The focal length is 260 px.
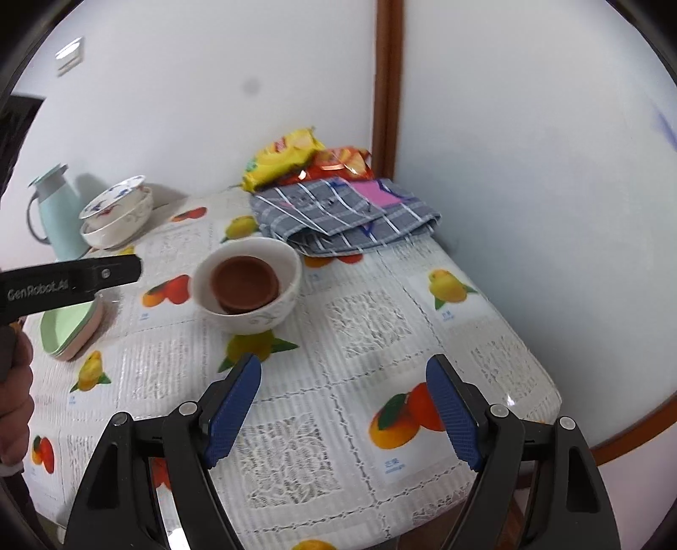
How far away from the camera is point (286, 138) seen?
1.555 ft

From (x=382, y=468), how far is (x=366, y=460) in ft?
0.051

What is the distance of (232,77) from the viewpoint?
1.328ft

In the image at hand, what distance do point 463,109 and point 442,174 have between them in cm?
15.9

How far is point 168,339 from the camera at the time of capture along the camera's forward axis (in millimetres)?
256

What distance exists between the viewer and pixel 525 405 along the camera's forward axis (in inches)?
8.04

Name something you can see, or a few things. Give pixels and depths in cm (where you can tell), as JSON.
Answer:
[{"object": "folded checked cloth", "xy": [338, 216], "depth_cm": 38.8}, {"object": "pale blue jug", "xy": [57, 212]}, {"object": "white bowl", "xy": [279, 296]}]

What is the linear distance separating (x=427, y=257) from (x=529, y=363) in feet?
0.677

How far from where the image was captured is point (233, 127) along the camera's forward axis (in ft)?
1.606

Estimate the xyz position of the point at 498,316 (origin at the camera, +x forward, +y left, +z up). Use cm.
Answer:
(28.7, -19.5, -3.5)

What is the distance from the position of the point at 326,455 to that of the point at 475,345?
0.191 m

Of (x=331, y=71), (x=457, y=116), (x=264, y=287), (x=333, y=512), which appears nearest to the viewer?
(x=333, y=512)

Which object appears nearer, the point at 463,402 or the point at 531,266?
the point at 463,402

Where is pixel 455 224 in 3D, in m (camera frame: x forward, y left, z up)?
(0.503, -0.237, 0.135)

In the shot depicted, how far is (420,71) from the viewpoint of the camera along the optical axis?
415 millimetres

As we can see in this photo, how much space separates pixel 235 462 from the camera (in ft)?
0.566

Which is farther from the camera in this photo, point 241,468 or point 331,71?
point 331,71

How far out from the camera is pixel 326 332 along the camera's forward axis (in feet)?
0.906
